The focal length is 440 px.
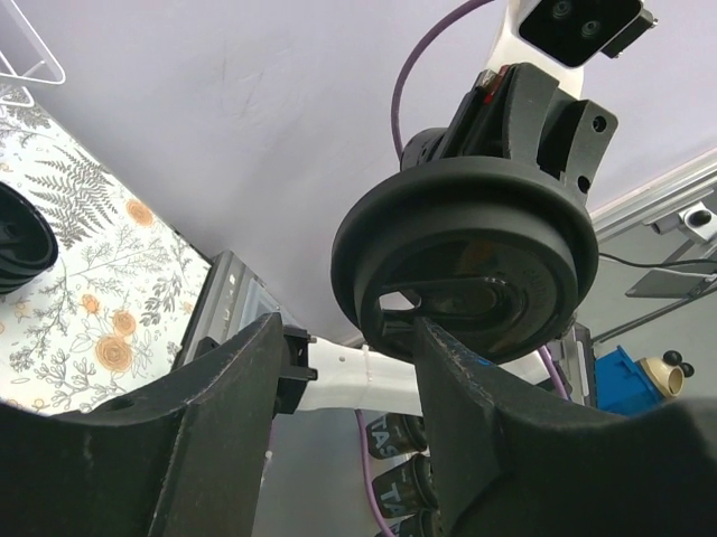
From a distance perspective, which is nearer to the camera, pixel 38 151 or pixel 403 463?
pixel 38 151

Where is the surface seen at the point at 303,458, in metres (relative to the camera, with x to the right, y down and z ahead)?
(-0.066, 0.262, 0.617)

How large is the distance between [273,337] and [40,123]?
54.0cm

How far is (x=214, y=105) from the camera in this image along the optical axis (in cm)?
57.2

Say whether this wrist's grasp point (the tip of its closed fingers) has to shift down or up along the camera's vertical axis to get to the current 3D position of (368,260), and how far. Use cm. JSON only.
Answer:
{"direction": "up", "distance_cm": 2.2}

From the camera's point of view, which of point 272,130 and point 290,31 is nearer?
point 290,31

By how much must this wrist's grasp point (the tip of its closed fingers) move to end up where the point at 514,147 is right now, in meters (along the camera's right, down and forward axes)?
(0.075, -0.074, 0.045)

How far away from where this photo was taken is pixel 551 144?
8.56 inches

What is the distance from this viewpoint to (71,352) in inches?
15.66

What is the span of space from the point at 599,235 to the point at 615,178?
8.9 centimetres

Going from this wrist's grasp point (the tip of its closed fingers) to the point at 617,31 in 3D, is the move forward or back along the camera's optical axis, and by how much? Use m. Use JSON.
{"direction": "forward", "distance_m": 0.062}

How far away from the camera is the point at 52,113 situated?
1.770 ft

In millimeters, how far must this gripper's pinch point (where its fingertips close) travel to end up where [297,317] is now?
666

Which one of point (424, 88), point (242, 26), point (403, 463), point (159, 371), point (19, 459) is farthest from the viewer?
point (403, 463)

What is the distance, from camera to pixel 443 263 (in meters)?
0.14

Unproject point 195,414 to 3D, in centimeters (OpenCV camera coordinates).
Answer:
(-2.4, 2.2, 6.8)

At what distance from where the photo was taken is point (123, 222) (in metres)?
0.55

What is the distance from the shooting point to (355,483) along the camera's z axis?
699mm

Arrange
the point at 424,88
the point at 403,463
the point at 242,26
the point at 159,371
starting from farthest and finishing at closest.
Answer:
the point at 403,463 → the point at 424,88 → the point at 242,26 → the point at 159,371

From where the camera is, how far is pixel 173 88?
21.93 inches

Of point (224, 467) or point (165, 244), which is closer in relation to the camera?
point (224, 467)

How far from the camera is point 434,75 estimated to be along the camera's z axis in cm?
55.7

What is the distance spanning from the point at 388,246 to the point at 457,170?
0.097 ft

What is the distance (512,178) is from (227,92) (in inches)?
20.76

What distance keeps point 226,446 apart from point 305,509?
1.822ft

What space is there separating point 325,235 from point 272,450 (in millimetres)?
326

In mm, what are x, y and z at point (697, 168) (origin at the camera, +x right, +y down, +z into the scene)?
(503, -151, 628)
